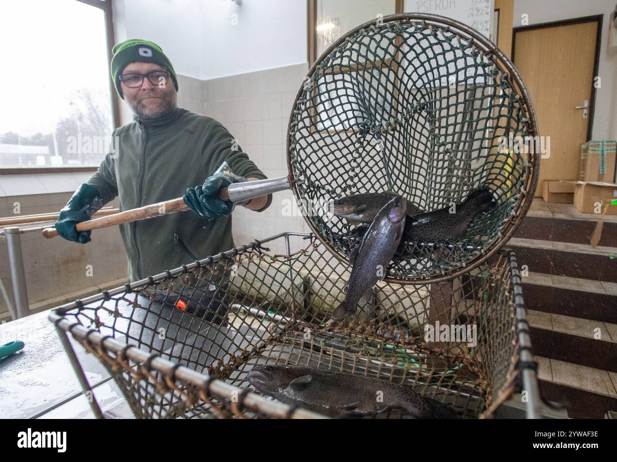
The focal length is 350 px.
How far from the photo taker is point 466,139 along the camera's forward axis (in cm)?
84

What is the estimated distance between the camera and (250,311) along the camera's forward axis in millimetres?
892

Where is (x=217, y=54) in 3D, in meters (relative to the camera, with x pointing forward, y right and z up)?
(3.40, -0.89, 1.73)

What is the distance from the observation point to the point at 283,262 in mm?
933

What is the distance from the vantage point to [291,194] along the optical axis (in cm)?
308

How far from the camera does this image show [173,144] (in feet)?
4.34

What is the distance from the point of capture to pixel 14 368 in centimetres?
70

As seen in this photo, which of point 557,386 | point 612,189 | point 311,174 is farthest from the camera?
point 612,189

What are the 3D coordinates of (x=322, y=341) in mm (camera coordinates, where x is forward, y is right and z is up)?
(804, 31, -256)

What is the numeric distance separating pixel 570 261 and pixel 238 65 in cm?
308

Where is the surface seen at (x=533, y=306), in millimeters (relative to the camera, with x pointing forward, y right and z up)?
(2032, 1315, -440)

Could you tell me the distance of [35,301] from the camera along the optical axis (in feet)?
8.34

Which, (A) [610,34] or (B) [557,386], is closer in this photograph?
(B) [557,386]

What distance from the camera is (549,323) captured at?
1877 millimetres

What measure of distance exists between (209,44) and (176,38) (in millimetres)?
335

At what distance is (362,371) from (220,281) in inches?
15.5

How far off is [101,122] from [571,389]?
364cm

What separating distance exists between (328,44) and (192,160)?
197cm

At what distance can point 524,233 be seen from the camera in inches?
92.7

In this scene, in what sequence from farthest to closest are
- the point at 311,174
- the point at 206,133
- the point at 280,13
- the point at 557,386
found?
1. the point at 280,13
2. the point at 557,386
3. the point at 206,133
4. the point at 311,174
